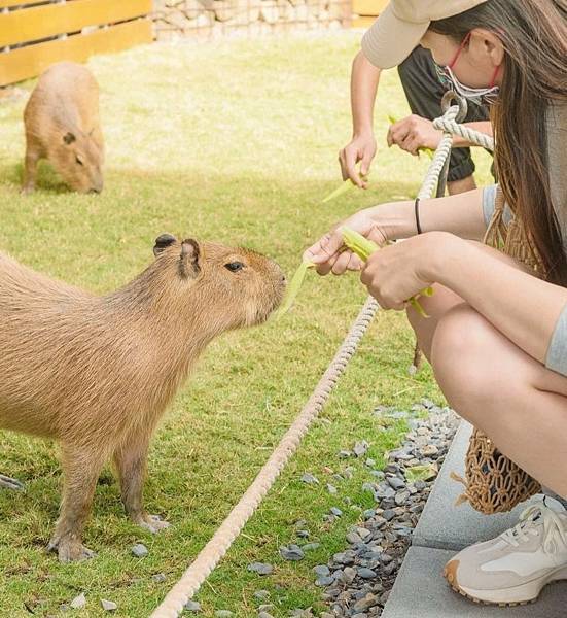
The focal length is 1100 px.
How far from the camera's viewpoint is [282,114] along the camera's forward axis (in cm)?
785

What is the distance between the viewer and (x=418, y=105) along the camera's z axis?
164 inches

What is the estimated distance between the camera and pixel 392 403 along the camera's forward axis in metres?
3.47

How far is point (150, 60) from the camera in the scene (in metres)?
9.53

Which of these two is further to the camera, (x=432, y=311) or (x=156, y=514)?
(x=156, y=514)

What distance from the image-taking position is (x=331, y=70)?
9.28m

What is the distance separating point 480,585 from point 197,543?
0.79 meters

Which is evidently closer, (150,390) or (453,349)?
(453,349)

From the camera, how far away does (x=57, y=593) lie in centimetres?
244

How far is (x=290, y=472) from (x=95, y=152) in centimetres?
342

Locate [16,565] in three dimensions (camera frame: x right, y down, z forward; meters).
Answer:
(-0.61, 0.59, 2.53)

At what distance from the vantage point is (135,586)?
2449 mm

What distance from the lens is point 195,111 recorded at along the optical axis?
7.83 m

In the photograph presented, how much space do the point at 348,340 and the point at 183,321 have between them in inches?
19.7

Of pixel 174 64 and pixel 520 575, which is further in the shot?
pixel 174 64

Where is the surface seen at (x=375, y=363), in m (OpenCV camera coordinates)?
(0.32, 0.19, 3.78)

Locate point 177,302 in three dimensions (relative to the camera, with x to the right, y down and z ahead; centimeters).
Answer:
(-26, -2, 265)

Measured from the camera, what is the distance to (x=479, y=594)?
2.13 metres

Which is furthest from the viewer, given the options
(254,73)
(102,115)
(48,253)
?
(254,73)

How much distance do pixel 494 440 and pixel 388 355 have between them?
1953mm

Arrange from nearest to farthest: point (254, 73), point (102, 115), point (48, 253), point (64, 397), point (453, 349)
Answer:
point (453, 349), point (64, 397), point (48, 253), point (102, 115), point (254, 73)

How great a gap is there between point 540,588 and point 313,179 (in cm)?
429

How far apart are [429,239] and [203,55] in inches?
326
